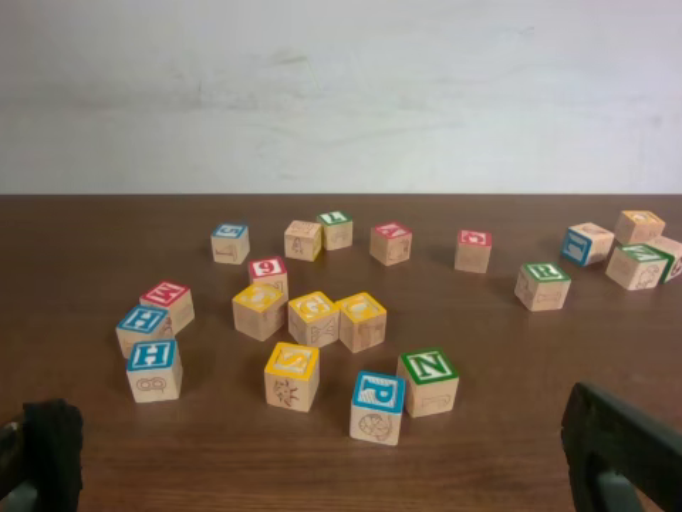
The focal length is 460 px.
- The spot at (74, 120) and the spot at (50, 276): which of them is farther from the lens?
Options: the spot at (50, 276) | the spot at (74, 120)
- the spot at (74, 120)
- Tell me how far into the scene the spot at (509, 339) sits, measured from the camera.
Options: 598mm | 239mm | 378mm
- 378mm
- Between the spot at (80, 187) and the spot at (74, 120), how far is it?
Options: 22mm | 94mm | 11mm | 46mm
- 94mm
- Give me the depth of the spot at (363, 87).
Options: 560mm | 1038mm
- 560mm
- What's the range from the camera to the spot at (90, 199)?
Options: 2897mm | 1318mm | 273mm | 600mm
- 600mm
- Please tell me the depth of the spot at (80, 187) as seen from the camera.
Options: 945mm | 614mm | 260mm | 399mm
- 614mm
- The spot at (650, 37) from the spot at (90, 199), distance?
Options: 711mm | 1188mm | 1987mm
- 711mm
